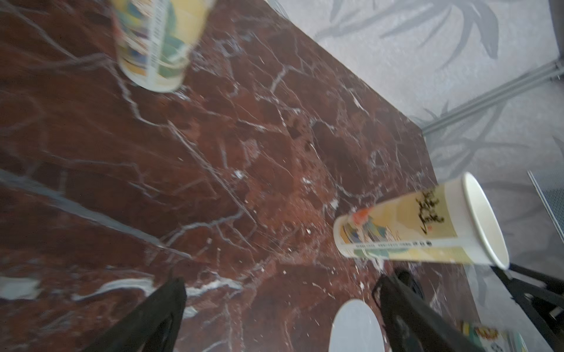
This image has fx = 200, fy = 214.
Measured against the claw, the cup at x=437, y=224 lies right.
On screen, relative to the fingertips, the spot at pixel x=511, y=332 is lower.
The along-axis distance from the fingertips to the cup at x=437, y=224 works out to 0.090 m.
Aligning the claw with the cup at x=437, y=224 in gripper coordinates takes 0.154 m right and 0.039 m down.
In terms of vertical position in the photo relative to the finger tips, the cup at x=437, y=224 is further up.
